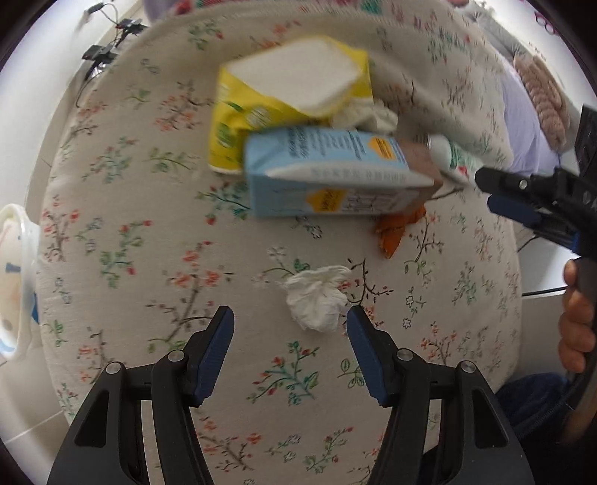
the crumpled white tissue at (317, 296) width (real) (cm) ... 3.8
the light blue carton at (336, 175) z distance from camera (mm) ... 116
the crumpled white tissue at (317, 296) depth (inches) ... 5.6
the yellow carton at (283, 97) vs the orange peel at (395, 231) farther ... orange peel
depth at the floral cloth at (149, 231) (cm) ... 13.9
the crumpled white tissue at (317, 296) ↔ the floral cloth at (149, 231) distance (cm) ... 12.4
